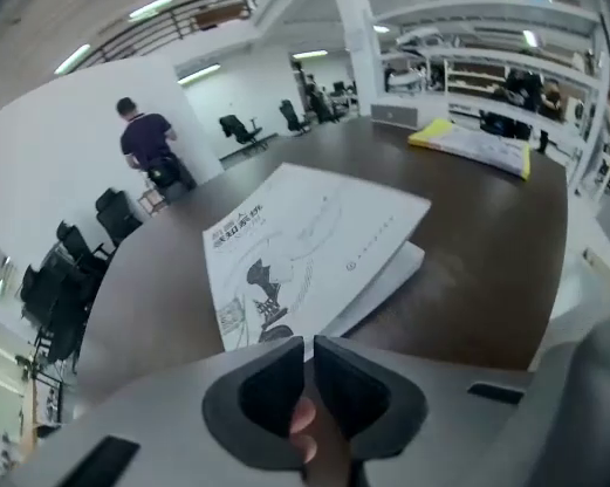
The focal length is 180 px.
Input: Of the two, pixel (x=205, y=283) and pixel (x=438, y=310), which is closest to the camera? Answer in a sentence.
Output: Between pixel (x=205, y=283) and pixel (x=438, y=310), the lens is nearest to pixel (x=438, y=310).
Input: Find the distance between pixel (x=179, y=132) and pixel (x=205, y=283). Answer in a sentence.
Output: The 3D distance between pixel (x=179, y=132) and pixel (x=205, y=283) comes to 254.1 cm.
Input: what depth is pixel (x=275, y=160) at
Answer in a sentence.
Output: The photo places pixel (x=275, y=160) at a depth of 49.7 cm.
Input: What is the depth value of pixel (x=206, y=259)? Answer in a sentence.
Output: The distance from the camera to pixel (x=206, y=259) is 24.0 cm.
